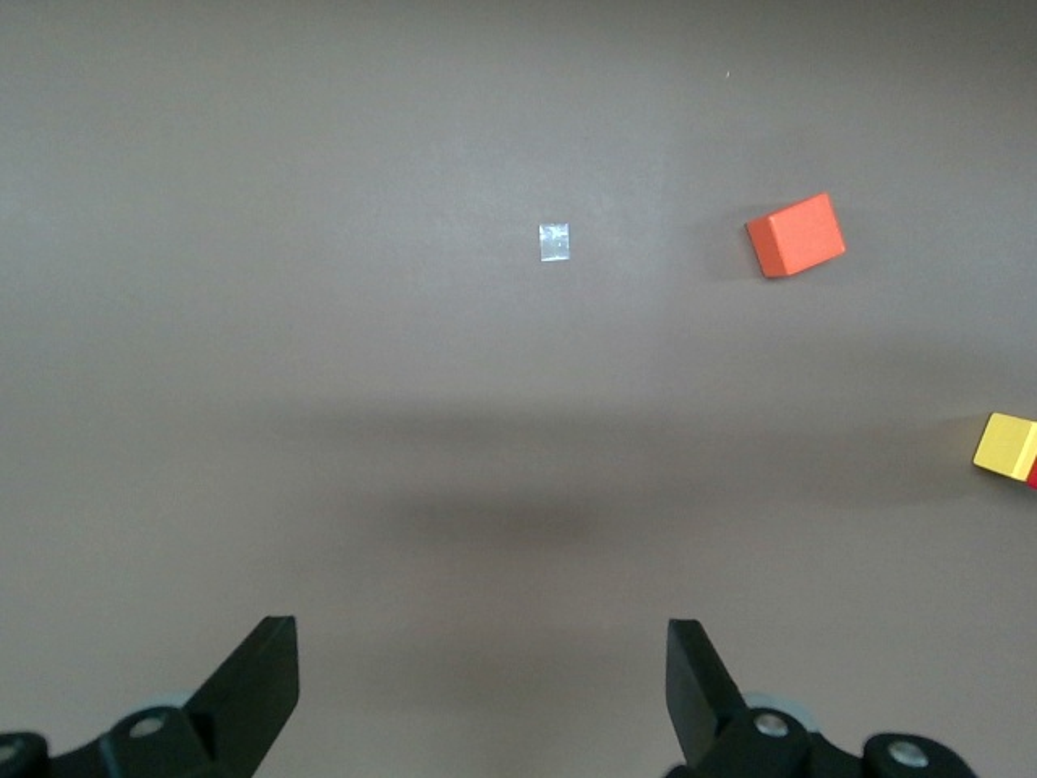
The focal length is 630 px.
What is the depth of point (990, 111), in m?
0.511
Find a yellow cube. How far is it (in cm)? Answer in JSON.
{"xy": [1007, 453], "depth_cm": 53.1}
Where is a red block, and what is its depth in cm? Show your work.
Position in the image: (798, 235)
Edge pixels: (786, 208), (809, 267)
Apparent size = √((809 − 786)² + (267 − 208)²) = 63 px
Actual size ≈ 4.9 cm
Depth = focal length × actual size / apparent size = 630 × 4.9 / 63 = 49.0 cm
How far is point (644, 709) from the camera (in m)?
0.588
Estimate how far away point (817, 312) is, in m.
0.536
